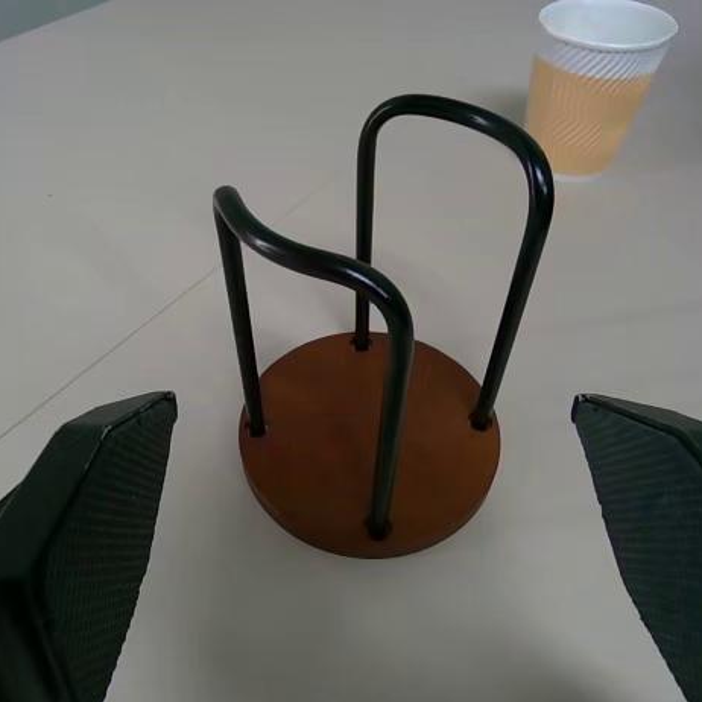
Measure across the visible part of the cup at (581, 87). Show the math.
Real size: about 6.3 cm
Edge pixels: (531, 81), (645, 96)
Apparent size = sqrt((645 - 531)^2 + (96 - 81)^2) = 115 px
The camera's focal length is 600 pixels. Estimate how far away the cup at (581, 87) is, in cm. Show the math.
Depth = focal length * real size / apparent size = 600 * 6.3 / 115 = 32.9 cm
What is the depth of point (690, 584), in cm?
7.2
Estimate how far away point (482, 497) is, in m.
0.210
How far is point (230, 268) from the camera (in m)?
0.169
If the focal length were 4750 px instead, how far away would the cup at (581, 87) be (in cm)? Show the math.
Depth = focal length * real size / apparent size = 4750 * 6.3 / 115 = 260.2 cm
